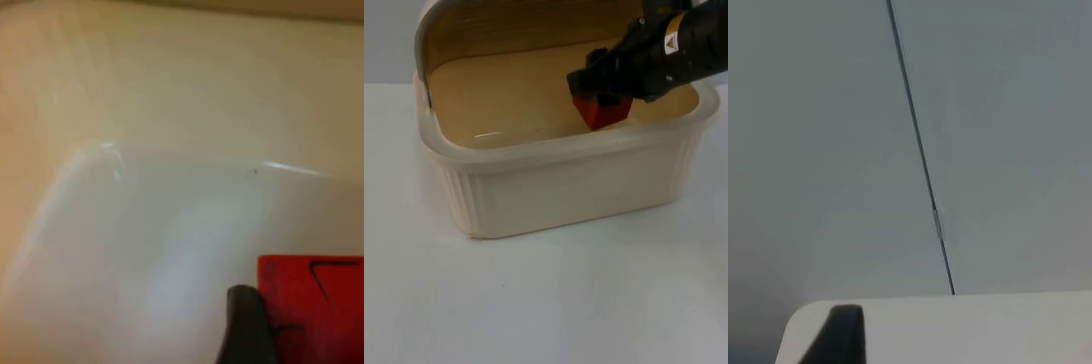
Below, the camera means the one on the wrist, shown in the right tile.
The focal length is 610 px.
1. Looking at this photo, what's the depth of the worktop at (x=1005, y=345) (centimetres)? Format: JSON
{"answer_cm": 69.3}
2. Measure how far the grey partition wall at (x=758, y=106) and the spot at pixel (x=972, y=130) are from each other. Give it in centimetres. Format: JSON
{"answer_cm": 21.1}
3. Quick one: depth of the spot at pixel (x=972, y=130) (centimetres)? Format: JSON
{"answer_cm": 59.0}
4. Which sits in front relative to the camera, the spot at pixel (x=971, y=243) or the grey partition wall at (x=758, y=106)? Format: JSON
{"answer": "grey partition wall at (x=758, y=106)"}
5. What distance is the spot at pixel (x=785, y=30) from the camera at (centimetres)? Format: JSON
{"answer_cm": 53.5}
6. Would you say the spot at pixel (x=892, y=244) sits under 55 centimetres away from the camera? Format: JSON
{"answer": false}
